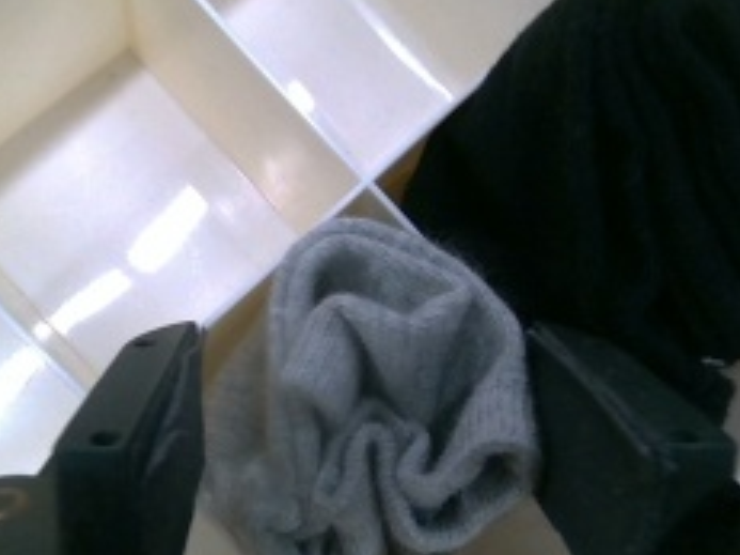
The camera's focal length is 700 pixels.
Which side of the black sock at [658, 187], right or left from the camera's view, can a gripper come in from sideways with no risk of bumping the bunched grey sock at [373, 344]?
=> right
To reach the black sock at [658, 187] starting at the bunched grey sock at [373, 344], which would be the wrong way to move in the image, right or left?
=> left
